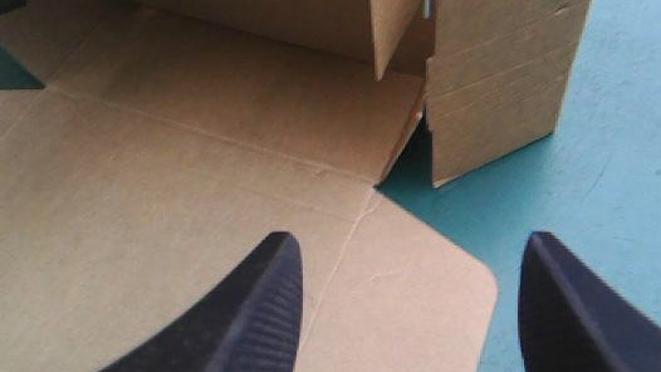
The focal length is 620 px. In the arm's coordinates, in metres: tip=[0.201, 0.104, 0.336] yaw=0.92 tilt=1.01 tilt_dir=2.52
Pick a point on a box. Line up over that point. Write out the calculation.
Box: at (228, 181)
Spot straight below the gripper: below the picture
Error right in the picture ≈ -0.127 m
Error up in the picture ≈ 0.171 m
Picture right, in the arm's axes = (cos(yaw), sin(yaw)) = (cos(0.92), sin(0.92)) = (0.606, 0.796)
Picture up, in the arm's axes = (-sin(yaw), cos(yaw)) = (-0.796, 0.606)
Move = error right × picture right + error up × picture up = -0.127 × (0.606, 0.796) + 0.171 × (-0.796, 0.606) = (-0.213, 0.003) m
Target = tip + move = (0.201, 0.104) + (-0.213, 0.003) = (-0.012, 0.107) m
Distance to move = √((-0.213)² + 0.003²) = 0.213 m
Lined up before the move (within 0.02 m)? 0.213 ≥ 0.02, so no
